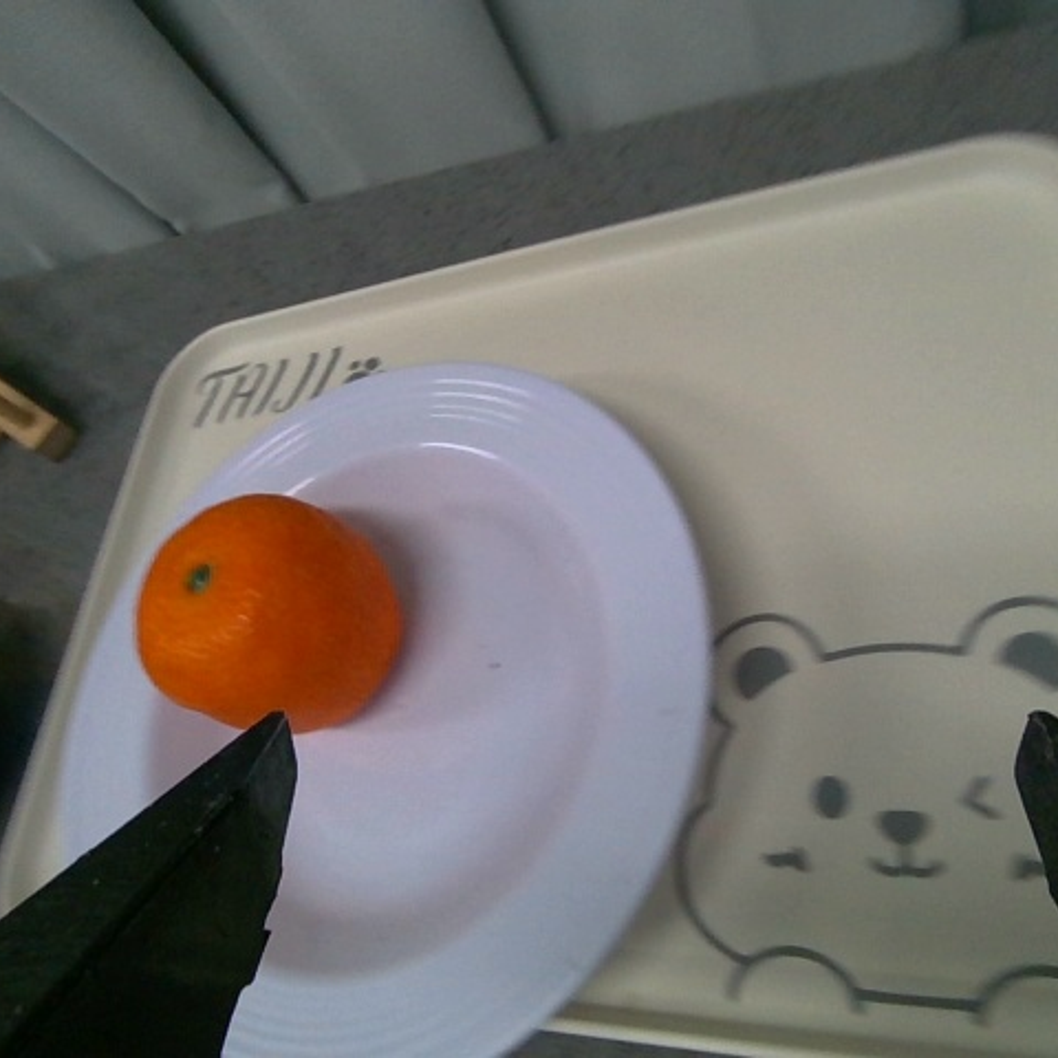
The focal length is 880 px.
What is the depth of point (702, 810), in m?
0.24
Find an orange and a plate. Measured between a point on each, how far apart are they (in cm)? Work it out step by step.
Orange: pixel (267, 605), depth ≈ 24.3 cm
Plate: pixel (483, 827), depth ≈ 25.6 cm
Difference across the image ≈ 8.8 cm
Depth difference = 25.6 - 24.3 = 1.3 cm
Total distance = sqrt(difference across the image^2 + depth difference^2) = sqrt(8.8^2 + 1.3^2) = 8.9 cm
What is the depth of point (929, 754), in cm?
21.7
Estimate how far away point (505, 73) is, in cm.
36.4
